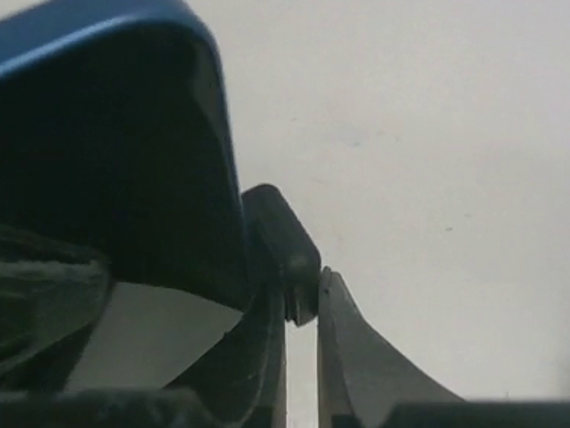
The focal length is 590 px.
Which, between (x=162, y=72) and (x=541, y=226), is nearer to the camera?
(x=162, y=72)

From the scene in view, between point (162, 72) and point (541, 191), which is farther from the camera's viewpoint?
point (541, 191)

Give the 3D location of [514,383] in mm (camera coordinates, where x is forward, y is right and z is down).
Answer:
(329, 130, 96)

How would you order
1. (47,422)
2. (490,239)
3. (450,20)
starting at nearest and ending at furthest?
(47,422)
(490,239)
(450,20)

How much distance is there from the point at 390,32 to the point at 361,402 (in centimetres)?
37.9

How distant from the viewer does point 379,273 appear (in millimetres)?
341

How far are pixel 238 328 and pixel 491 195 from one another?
1.004 ft

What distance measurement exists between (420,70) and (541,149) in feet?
0.32

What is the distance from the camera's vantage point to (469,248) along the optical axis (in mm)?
358

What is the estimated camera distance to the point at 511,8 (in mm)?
444

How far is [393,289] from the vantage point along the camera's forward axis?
0.34 metres

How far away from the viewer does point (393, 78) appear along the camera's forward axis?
0.40 meters

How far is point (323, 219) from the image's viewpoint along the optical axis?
13.75 inches

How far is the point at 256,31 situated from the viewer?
0.39 m

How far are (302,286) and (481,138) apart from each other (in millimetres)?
296

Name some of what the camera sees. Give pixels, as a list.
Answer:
- black lug (281,232)

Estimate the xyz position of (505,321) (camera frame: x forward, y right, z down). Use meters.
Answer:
(0.343, 0.130, 0.063)

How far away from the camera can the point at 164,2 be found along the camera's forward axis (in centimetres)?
8.9
